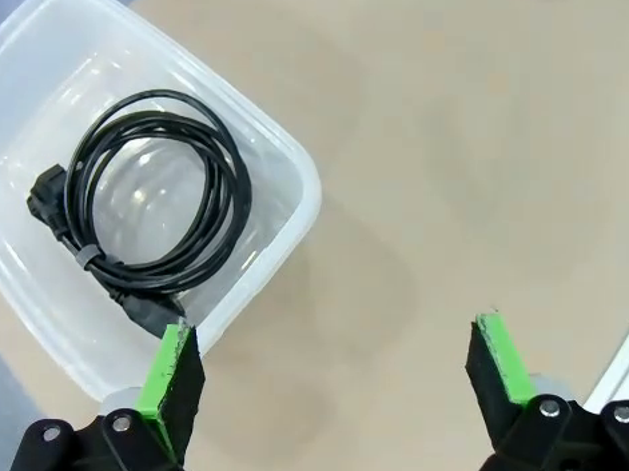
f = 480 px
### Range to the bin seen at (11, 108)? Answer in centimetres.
The bin seen at (11, 108) sits about 40.4 centimetres away.

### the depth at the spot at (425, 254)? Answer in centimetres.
The camera is 39.2 centimetres from the spot at (425, 254).

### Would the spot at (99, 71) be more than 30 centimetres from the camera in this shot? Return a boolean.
true

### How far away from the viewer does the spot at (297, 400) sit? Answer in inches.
Somewhere near 14.8 inches.

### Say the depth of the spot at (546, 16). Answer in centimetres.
The spot at (546, 16) sits about 42.9 centimetres away.

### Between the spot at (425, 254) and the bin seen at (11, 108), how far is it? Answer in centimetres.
I get 41.8 centimetres.

